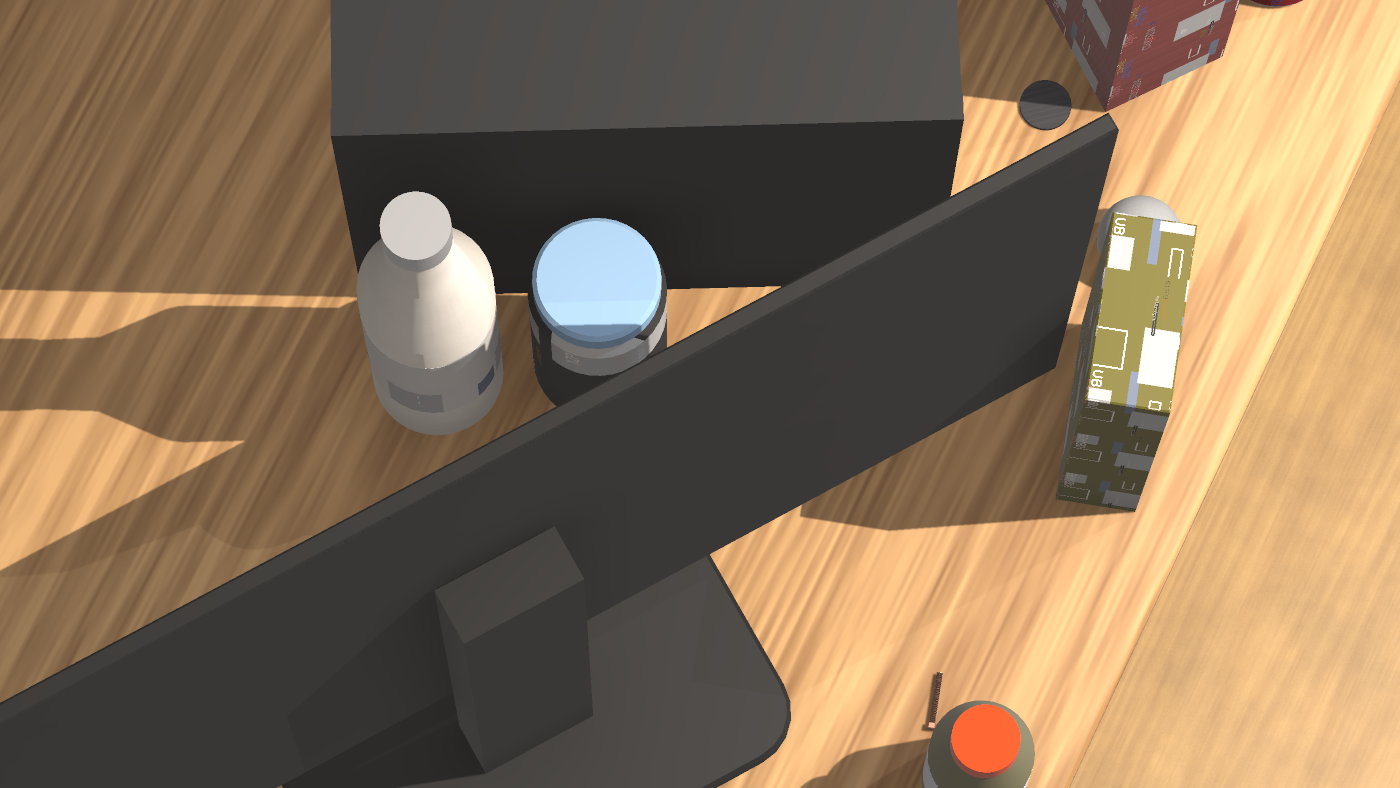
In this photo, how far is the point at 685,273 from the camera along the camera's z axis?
7.976ft

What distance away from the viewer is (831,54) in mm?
2231

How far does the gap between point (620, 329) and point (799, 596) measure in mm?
180

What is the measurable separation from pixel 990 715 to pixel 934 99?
27.5 cm

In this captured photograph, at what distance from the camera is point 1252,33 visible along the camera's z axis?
8.168ft

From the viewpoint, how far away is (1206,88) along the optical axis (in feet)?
8.144

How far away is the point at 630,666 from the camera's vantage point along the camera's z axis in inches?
94.42

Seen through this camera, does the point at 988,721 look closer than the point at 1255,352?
Yes

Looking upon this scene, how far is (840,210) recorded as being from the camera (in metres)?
2.343

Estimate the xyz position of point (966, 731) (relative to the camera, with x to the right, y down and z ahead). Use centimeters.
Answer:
(11.5, 14.6, 230.0)

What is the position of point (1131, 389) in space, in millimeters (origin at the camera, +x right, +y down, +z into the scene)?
(184, -2, 2261)

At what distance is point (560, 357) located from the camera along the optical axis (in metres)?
2.343

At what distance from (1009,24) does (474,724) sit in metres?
0.444

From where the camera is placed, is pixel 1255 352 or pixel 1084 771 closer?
pixel 1255 352

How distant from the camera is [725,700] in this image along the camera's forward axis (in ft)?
7.855

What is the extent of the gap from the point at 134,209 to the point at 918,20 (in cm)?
42.8
